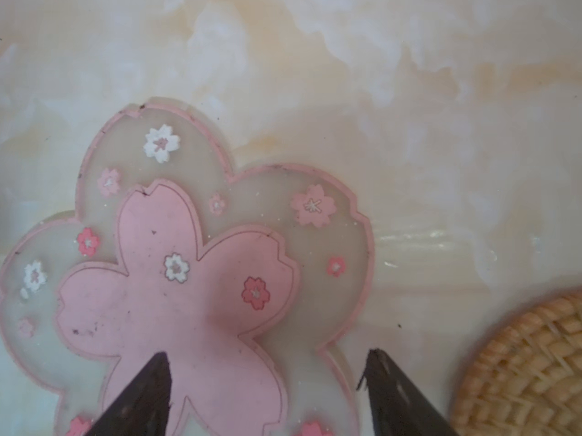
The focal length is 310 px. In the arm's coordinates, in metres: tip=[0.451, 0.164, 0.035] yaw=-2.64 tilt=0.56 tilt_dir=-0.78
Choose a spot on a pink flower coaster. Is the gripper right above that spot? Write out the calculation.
Pink flower coaster: pixel (237, 288)
Going straight down, the gripper lands at: (272, 344)
Offset right in the picture ≈ -0.013 m
Offset up in the picture ≈ 0.018 m
Picture right, in the arm's axes = (cos(yaw), sin(yaw)) = (cos(-2.64), sin(-2.64)) = (-0.877, -0.481)
Picture up, in the arm's axes = (-sin(yaw), cos(yaw)) = (0.481, -0.877)
Move = offset right · picture right + offset up · picture up = -0.013 · (-0.877, -0.481) + 0.018 · (0.481, -0.877) = (0.020, -0.010) m
New position = tip + move = (0.451, 0.164) + (0.020, -0.010) = (0.471, 0.154) m
Length of the move = √(0.020² + (-0.010)²) = 0.022 m
Lined up (within 0.02 m)? 0.022 ≥ 0.02, so no
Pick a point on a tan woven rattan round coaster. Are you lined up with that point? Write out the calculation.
Tan woven rattan round coaster: pixel (579, 396)
Going straight down, the gripper lands at: (272, 344)
Offset right in the picture ≈ 0.096 m
Offset up in the picture ≈ -0.008 m
Picture right, in the arm's axes = (cos(yaw), sin(yaw)) = (cos(-2.64), sin(-2.64)) = (-0.877, -0.481)
Picture up, in the arm's axes = (-sin(yaw), cos(yaw)) = (0.481, -0.877)
Move = offset right · picture right + offset up · picture up = 0.096 · (-0.877, -0.481) + (-0.008) · (0.481, -0.877) = (-0.088, -0.039) m
New position = tip + move = (0.451, 0.164) + (-0.088, -0.039) = (0.363, 0.125) m
Length of the move = √((-0.088)² + (-0.039)²) = 0.096 m
Lined up (within 0.02 m)? 0.096 ≥ 0.02, so no
